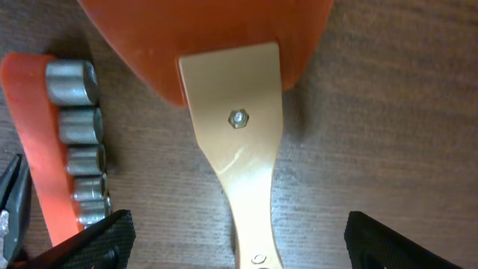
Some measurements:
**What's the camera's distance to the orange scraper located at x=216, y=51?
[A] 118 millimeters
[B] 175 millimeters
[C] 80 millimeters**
C

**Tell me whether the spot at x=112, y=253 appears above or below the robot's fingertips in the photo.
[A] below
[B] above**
A

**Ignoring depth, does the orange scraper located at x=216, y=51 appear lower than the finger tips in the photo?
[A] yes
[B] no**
B

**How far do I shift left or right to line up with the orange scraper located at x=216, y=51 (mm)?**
left by 6 millimeters

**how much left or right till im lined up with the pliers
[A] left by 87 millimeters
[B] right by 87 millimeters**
A

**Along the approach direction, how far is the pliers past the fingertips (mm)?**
6 millimeters

